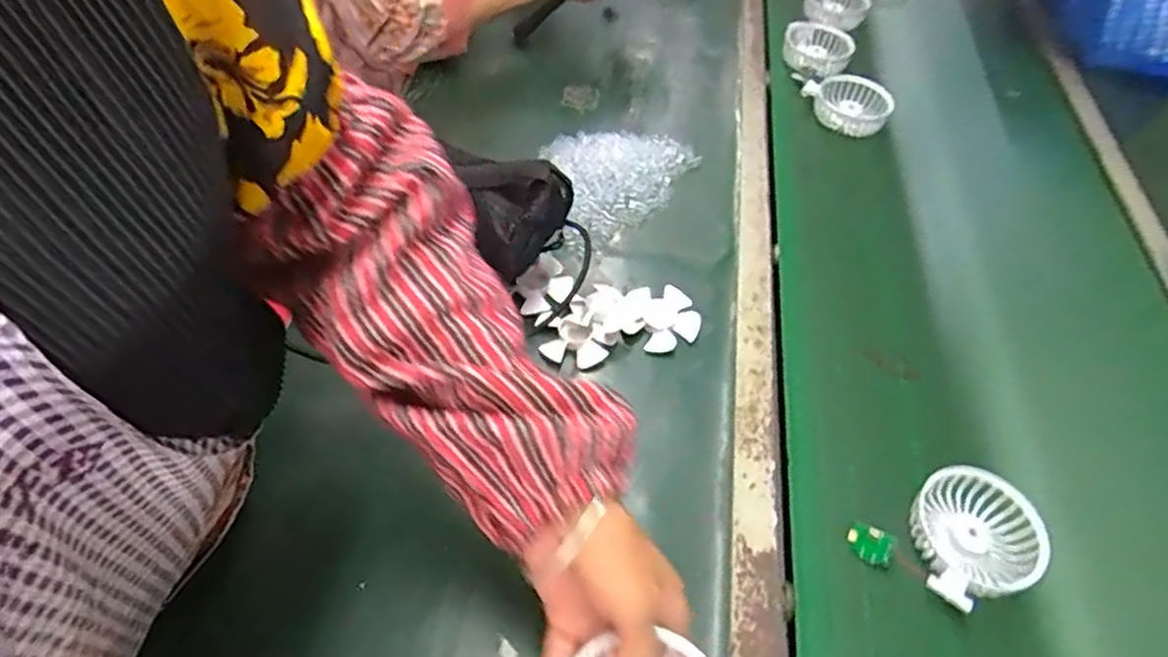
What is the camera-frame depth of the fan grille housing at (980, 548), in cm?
48.8
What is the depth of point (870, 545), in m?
0.49
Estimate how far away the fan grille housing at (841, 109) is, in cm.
81.1
